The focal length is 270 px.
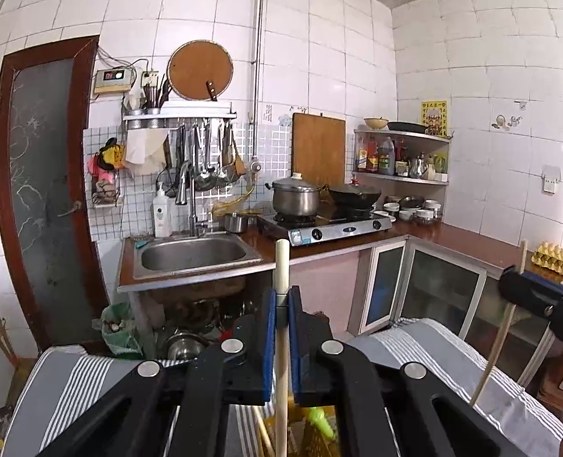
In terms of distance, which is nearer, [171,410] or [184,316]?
[171,410]

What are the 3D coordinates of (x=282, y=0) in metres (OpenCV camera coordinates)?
(0.007, -1.531, 1.312)

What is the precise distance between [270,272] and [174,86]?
105.9cm

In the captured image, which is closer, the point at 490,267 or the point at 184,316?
the point at 490,267

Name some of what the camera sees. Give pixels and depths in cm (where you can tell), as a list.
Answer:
- grey striped cloth (65, 391)
- pale wooden chopstick (281, 378): 10.8 cm
- dark door (43, 196)
- steel sink (195, 255): 115.3 cm
- pot (297, 199): 127.1 cm

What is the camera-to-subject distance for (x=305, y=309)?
4.261ft

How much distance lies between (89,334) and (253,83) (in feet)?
6.020

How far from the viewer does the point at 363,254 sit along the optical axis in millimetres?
1398

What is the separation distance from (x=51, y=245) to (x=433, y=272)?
218.8cm

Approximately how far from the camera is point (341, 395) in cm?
6.1

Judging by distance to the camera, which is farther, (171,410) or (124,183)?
(124,183)

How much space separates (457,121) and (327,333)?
212.8 cm

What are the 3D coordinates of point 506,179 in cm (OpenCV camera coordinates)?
(151.1, -33.5, 130.7)

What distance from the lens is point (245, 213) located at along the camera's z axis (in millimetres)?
1496

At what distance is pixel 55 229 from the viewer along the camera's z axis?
106.3cm

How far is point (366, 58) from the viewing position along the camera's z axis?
1.747 m

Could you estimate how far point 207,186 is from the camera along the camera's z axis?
1317 mm

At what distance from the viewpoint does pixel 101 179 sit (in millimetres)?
1042
